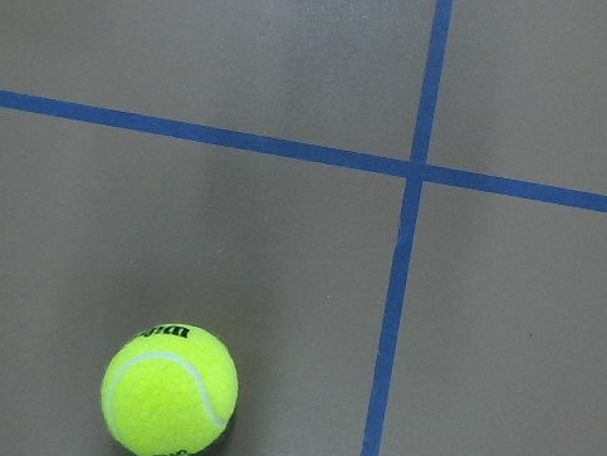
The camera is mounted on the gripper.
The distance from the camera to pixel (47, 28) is 13.8 inches.
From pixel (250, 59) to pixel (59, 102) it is 4.7 inches.
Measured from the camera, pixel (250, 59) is 13.9 inches away.
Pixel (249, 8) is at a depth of 13.9 inches.
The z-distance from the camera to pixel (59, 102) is 13.8 inches.
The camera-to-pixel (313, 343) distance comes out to 13.6 inches.
